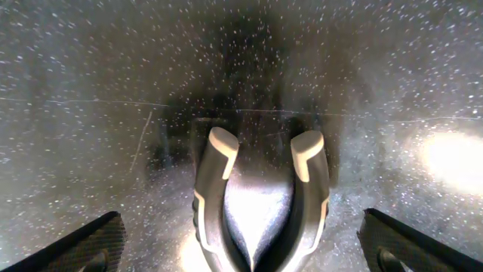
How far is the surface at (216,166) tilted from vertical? approx. 70 deg
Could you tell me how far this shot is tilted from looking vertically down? approx. 21 deg
